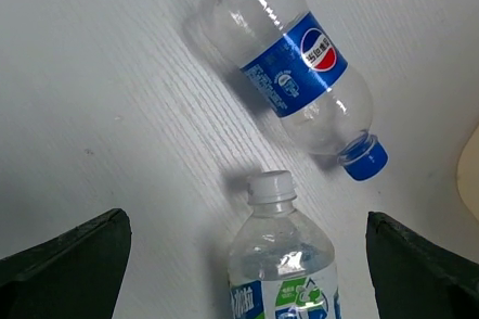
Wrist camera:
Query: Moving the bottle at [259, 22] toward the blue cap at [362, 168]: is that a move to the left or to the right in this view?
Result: Right.
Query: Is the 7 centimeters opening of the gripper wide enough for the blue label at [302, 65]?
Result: Yep.
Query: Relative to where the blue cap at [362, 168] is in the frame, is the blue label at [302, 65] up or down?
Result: Up.
